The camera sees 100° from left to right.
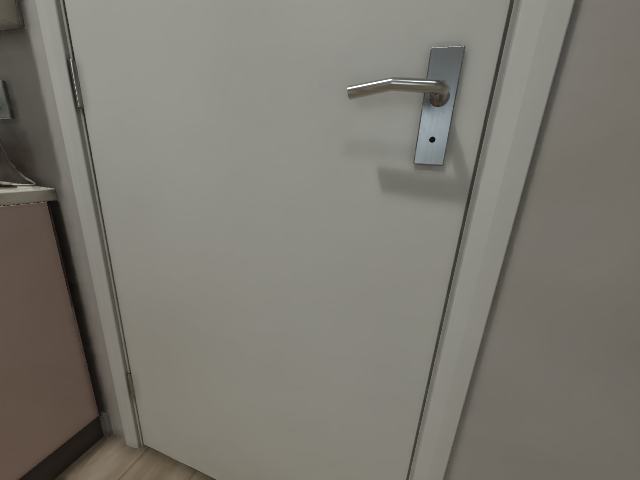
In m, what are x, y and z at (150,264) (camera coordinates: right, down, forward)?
(-0.407, 0.059, 0.642)

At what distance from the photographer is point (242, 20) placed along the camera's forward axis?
1.405 ft

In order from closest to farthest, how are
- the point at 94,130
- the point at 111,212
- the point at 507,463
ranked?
the point at 507,463 < the point at 94,130 < the point at 111,212

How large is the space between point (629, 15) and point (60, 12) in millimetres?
908

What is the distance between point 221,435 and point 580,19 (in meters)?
1.050

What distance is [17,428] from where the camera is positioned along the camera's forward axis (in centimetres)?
66.9

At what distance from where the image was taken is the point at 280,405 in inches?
24.56

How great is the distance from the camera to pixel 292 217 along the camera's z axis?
0.489 meters

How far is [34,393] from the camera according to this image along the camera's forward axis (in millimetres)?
692

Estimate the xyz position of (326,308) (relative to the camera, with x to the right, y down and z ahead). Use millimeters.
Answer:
(13, 132, 516)

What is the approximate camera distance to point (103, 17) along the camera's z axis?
0.509 m

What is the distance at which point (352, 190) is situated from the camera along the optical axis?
0.442 metres

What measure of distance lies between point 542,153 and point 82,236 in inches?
38.02

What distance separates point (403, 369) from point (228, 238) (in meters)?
0.423

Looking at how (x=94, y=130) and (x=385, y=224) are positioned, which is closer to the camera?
(x=385, y=224)

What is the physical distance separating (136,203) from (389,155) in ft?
1.833

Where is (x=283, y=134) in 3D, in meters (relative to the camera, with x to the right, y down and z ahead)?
(-0.062, -0.179, 0.455)

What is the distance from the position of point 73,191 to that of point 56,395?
568 mm

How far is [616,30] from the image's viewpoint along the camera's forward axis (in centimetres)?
29.6

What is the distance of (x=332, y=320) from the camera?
0.519 metres

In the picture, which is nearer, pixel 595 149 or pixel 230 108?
pixel 595 149

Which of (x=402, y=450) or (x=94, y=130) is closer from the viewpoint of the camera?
(x=402, y=450)

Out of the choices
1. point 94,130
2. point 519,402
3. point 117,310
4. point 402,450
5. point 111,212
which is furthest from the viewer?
point 117,310
